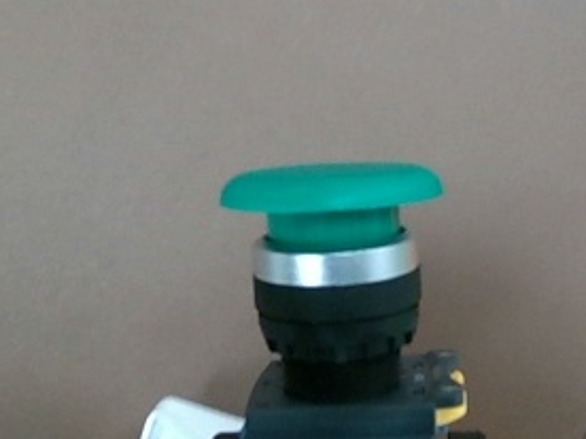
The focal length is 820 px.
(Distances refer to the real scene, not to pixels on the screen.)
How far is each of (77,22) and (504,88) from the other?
18.8cm

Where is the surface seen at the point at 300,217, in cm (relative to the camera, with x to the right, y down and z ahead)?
(0.2, 0.0, 13.9)

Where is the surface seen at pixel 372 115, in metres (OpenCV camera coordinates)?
(0.035, -0.046, 0.358)

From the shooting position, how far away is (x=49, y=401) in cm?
40.8

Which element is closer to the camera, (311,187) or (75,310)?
(311,187)

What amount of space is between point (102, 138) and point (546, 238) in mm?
203

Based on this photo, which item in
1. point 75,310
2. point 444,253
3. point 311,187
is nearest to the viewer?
point 311,187

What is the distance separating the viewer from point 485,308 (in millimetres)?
367

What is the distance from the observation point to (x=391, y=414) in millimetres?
134

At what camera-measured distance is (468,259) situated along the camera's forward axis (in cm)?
36.4

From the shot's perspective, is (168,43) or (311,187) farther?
(168,43)

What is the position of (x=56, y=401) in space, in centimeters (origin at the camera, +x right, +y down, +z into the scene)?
(-10.9, 8.5, 40.7)

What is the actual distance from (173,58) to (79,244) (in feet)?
0.315

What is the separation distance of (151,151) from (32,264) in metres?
0.077

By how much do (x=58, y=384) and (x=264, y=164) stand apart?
0.474 feet

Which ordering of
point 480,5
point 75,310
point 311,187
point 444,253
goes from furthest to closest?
1. point 75,310
2. point 444,253
3. point 480,5
4. point 311,187

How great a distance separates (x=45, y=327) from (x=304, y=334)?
11.30 inches

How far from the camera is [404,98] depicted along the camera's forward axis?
1.162 ft

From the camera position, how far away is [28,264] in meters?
0.395

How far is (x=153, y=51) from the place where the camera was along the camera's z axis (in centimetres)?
36.7

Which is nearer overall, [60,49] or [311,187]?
[311,187]

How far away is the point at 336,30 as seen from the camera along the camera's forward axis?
1.158 feet

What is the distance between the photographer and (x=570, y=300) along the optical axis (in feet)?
1.183
